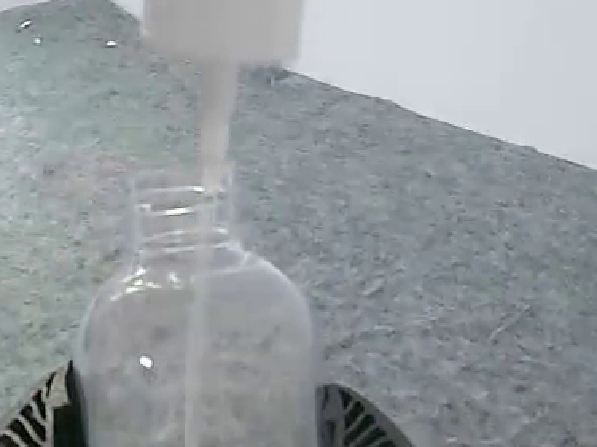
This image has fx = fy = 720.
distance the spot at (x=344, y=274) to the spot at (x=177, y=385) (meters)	0.23
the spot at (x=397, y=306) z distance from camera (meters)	0.33
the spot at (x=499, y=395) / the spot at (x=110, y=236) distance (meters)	0.20
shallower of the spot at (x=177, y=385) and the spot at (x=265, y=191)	spot at (x=177, y=385)
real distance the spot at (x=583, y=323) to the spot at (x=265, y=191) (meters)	0.17
